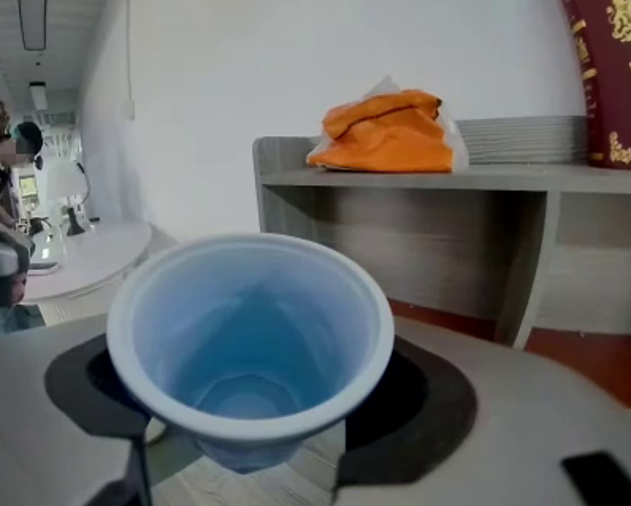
Input: Give me the range from the camera to the cup seen at (249, 341). Write 'N/A' for anything that's not in the picture.
Output: The depth of the cup seen at (249, 341) is 4.8 in.
